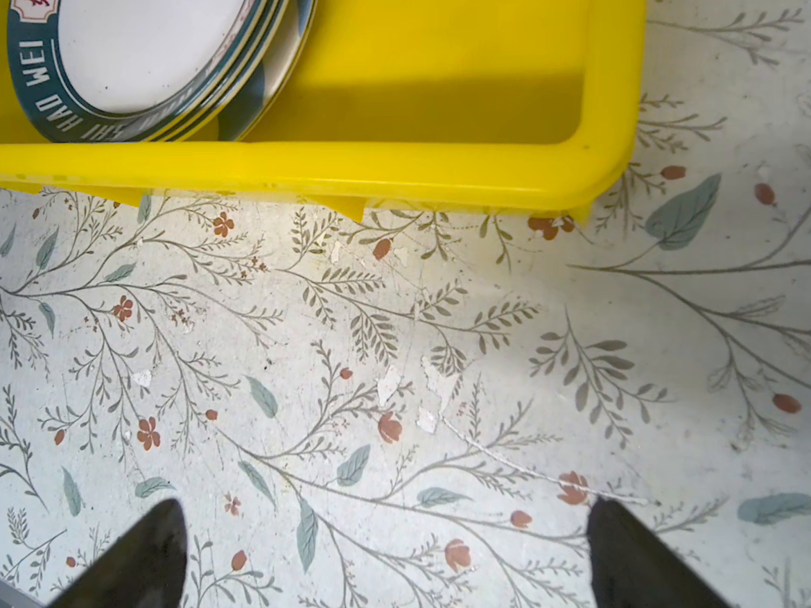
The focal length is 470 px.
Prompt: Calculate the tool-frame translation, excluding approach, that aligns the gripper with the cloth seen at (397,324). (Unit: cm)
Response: right 0.5, then down 3.8

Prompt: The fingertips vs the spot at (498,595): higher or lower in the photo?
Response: higher

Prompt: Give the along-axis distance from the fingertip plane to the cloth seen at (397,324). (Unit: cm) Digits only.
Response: 12.5

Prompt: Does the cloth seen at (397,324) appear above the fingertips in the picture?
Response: yes

